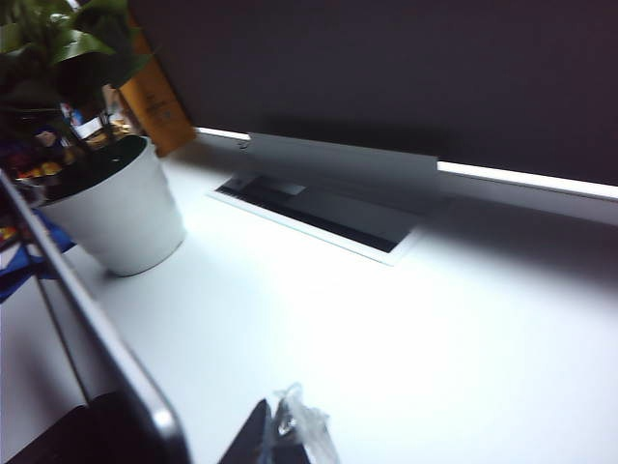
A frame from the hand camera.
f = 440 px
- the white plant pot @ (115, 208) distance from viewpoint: 50.2 cm
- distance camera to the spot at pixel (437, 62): 43.9 cm
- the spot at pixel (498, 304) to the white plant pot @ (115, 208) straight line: 41.2 cm
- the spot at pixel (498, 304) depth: 35.4 cm
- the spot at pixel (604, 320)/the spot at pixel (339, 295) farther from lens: The spot at pixel (339, 295)
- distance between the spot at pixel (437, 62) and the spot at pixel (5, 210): 40.8 cm
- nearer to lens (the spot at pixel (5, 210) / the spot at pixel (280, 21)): The spot at pixel (5, 210)
